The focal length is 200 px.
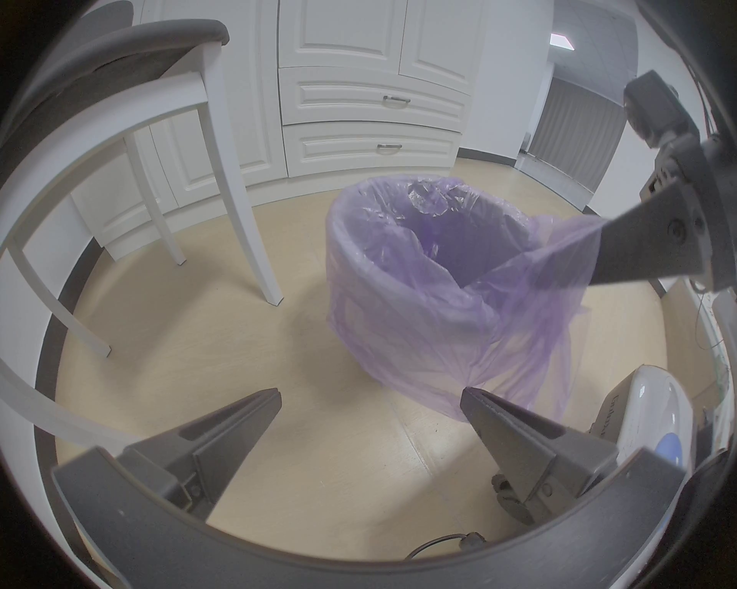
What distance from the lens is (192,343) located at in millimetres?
309

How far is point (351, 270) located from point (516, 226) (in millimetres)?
198

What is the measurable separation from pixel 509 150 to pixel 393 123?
192.8 cm

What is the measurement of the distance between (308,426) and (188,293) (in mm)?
420

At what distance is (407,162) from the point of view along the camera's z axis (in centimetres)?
75.6

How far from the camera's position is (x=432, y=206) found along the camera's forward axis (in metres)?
0.234

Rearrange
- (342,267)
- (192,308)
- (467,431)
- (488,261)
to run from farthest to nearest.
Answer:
(192,308) → (467,431) → (488,261) → (342,267)

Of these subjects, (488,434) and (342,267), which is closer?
(488,434)

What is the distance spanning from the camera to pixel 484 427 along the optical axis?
6.4 cm

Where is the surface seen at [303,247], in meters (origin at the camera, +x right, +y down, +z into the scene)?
(-0.169, -0.126, 0.501)

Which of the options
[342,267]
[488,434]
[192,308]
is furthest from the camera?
[192,308]

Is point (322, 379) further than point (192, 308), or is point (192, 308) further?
point (192, 308)

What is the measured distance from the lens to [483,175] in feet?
3.801

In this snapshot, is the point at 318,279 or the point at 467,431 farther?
the point at 318,279

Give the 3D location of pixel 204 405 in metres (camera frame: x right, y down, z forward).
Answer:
(-0.274, 0.184, 0.246)

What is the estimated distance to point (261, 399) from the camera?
78 mm

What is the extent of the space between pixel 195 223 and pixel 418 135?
3.078ft

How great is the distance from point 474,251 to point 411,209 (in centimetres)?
9.6

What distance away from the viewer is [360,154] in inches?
25.79

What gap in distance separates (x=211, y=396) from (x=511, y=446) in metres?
0.393

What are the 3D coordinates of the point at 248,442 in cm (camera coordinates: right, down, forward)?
(-4.9, 6.0, 6.2)

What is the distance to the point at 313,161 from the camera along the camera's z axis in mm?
609

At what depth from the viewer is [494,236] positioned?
20.9cm
